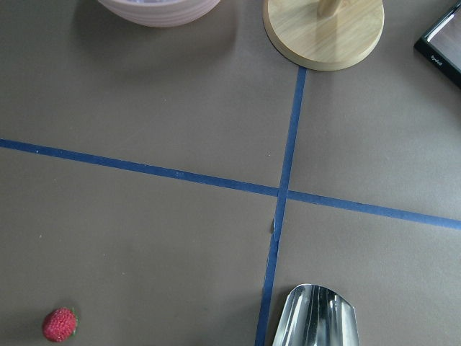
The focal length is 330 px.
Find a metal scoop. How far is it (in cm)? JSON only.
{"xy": [318, 317], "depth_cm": 34.6}
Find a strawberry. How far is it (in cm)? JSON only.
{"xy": [60, 324], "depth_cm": 33.0}
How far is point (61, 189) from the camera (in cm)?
37.9
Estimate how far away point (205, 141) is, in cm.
39.1
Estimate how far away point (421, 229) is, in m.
0.377
